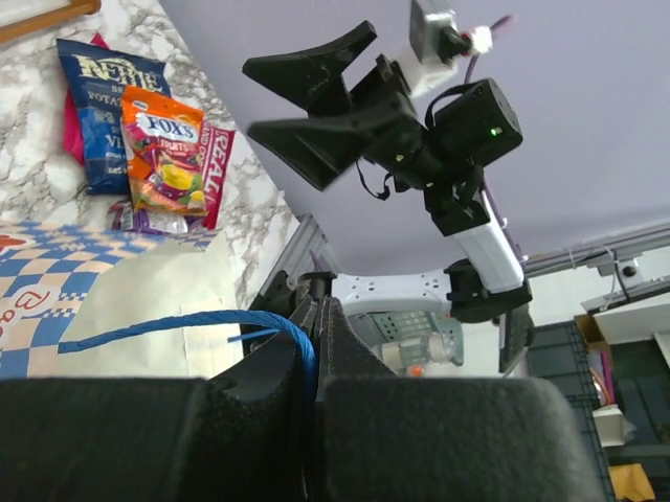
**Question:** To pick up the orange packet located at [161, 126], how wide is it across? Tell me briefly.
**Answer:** About 0.101 m.

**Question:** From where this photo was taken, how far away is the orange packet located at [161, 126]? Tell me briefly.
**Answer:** Roughly 0.555 m.

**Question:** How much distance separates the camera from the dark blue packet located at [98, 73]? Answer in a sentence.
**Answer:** I'd estimate 0.533 m.

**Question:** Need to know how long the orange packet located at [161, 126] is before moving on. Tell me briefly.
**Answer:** Roughly 0.165 m.

